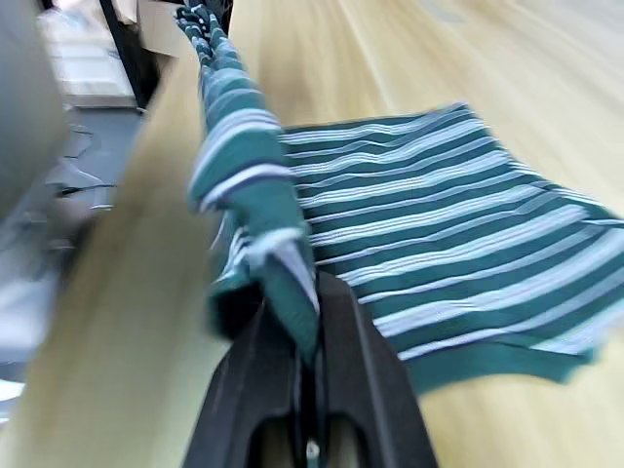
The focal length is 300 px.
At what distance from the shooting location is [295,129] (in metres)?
0.25

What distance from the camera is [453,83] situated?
1.060 ft

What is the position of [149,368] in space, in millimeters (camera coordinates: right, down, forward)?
(-76, 54, 139)

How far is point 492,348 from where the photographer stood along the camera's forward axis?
145 millimetres

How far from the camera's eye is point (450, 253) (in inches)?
6.88

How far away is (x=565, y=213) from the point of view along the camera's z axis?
0.19 m

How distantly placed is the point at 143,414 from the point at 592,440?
0.637 ft

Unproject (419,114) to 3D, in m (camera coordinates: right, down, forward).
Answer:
(0.099, -0.126, 0.272)

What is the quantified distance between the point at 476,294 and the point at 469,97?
0.24 m

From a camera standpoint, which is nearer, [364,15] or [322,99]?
[322,99]

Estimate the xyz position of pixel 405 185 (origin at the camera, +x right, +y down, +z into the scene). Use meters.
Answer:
(0.066, -0.048, 0.211)

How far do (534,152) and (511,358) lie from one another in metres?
0.19

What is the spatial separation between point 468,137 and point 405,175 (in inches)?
3.06

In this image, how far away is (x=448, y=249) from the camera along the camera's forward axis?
177mm

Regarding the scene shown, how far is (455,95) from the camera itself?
1.001 ft

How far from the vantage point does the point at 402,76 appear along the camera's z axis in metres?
0.33

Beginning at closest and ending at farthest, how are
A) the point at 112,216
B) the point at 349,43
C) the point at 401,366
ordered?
the point at 401,366, the point at 112,216, the point at 349,43

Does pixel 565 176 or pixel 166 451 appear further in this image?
pixel 565 176

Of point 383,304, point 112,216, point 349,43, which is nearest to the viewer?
point 383,304

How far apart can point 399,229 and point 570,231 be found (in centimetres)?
10.7

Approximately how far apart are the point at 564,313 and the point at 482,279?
0.04 metres

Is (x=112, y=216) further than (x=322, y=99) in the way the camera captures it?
No

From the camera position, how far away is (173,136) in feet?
0.82
